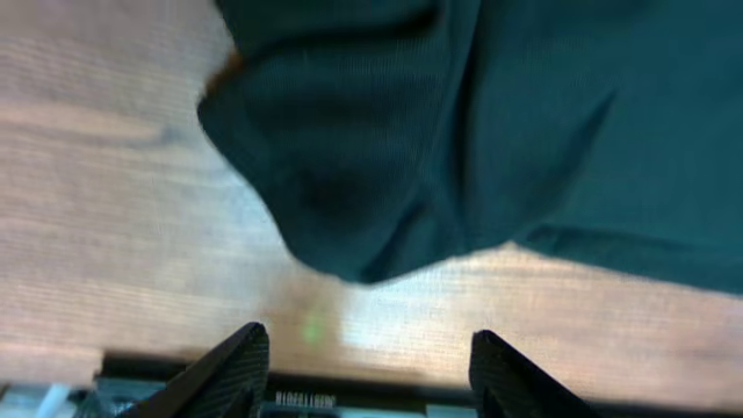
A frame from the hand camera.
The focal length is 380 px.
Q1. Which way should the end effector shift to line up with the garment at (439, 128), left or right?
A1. right

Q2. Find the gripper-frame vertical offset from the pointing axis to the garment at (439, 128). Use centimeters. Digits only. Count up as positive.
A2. 3.3

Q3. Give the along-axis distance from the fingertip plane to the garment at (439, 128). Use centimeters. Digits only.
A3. 8.7

